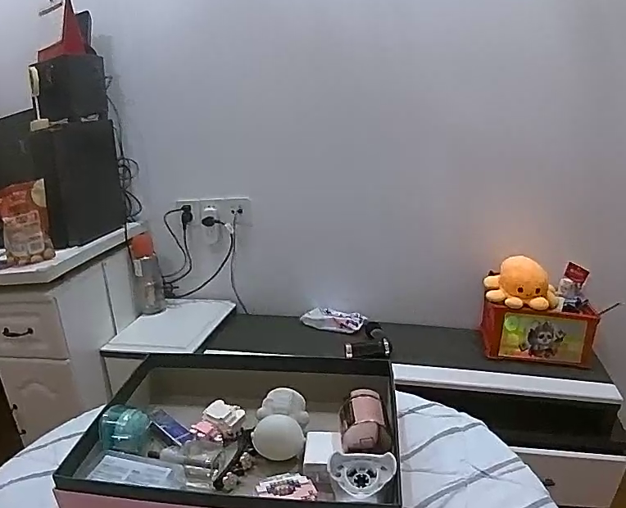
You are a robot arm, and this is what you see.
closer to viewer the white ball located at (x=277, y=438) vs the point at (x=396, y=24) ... the white ball located at (x=277, y=438)
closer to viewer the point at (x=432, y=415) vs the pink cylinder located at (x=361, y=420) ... the pink cylinder located at (x=361, y=420)
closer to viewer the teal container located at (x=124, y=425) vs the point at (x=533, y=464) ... the teal container located at (x=124, y=425)
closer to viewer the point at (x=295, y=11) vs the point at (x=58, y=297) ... the point at (x=58, y=297)
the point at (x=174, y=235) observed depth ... 1.667 m
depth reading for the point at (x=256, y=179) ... 1.583 m
